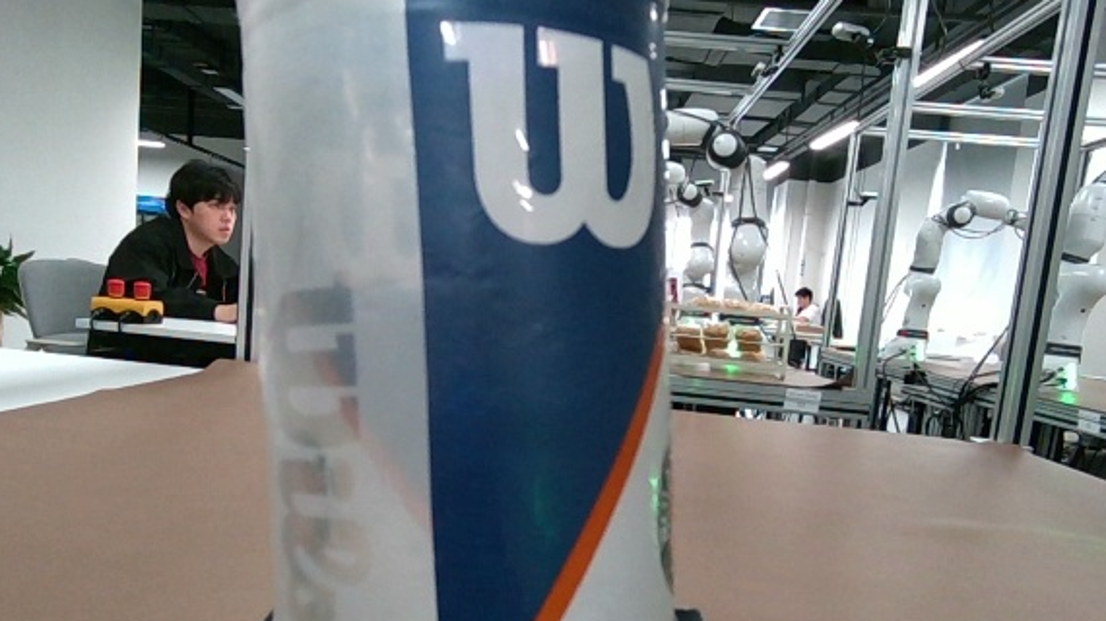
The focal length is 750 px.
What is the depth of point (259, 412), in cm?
84.3
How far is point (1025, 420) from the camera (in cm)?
109.8
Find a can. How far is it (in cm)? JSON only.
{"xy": [455, 61], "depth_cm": 10.2}
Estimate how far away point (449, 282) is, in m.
0.104
